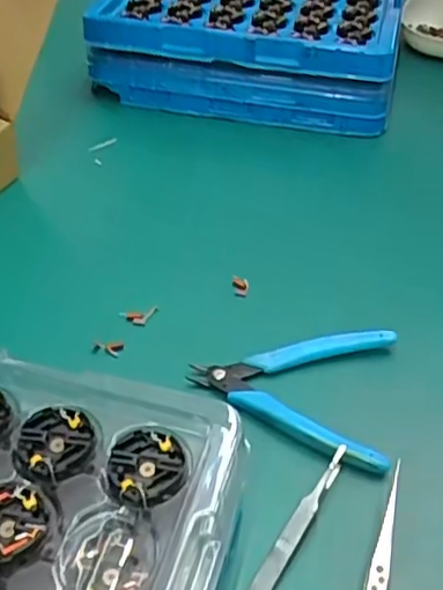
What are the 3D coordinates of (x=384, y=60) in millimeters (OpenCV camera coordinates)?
(132, -189, 550)

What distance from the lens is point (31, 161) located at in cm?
73.8

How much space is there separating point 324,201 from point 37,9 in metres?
0.32

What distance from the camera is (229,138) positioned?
642 millimetres

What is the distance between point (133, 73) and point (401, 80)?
0.795 ft

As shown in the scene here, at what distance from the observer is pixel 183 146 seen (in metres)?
0.67

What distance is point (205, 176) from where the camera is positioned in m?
0.69

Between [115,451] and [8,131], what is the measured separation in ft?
1.00

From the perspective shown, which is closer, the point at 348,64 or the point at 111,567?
the point at 111,567

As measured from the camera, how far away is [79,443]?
295 mm

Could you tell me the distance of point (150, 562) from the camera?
27.2 cm

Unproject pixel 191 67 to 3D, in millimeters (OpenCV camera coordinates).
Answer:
(-26, -200, 607)

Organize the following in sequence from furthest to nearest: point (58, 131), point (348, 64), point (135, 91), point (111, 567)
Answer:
point (58, 131) > point (135, 91) > point (348, 64) > point (111, 567)

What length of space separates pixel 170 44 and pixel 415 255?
0.36 meters

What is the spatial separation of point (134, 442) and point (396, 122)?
41.2cm

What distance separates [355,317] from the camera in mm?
833

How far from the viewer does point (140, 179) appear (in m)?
0.72

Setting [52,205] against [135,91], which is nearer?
[135,91]

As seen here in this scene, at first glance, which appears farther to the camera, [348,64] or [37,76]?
[37,76]

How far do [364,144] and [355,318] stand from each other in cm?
27.6

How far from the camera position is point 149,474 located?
29.2cm

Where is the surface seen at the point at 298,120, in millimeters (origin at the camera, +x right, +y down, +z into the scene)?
(68, -153, 606)

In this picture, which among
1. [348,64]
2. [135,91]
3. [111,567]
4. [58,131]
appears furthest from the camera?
[58,131]
